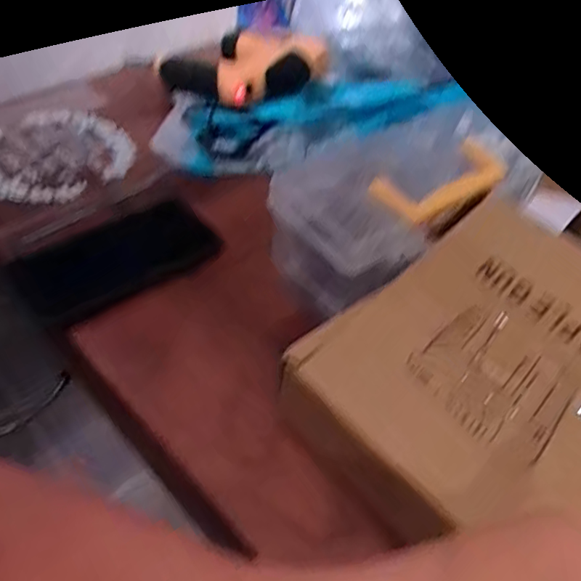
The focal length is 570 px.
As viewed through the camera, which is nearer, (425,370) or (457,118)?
(425,370)

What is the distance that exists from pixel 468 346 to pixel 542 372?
0.041 meters

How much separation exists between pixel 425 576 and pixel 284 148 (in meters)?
0.481

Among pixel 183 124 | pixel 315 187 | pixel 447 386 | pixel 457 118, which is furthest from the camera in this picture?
pixel 183 124

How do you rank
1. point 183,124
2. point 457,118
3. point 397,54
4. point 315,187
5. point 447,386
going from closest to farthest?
point 447,386
point 315,187
point 457,118
point 183,124
point 397,54

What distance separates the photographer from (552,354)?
0.319 m

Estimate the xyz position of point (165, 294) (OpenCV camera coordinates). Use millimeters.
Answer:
(-98, 3, 451)

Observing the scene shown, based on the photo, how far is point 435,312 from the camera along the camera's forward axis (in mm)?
341

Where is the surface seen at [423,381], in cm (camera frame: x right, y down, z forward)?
(7.4, 5.1, 32.0)

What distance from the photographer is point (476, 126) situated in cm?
51.6

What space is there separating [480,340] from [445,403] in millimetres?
45

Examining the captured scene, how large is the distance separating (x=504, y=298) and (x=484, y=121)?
241 mm

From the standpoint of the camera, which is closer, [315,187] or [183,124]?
[315,187]

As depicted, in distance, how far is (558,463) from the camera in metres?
0.285

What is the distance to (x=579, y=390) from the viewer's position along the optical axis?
304mm

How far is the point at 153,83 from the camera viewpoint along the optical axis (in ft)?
2.229

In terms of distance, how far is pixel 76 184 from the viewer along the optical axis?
53.5 cm

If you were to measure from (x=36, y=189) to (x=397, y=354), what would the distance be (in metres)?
0.393

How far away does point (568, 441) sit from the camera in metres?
0.289

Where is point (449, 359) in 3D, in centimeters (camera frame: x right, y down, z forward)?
(9.1, 4.0, 32.6)

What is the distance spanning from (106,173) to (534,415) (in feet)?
1.464

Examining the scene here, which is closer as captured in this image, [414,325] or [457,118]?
[414,325]

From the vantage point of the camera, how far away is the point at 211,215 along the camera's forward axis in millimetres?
531
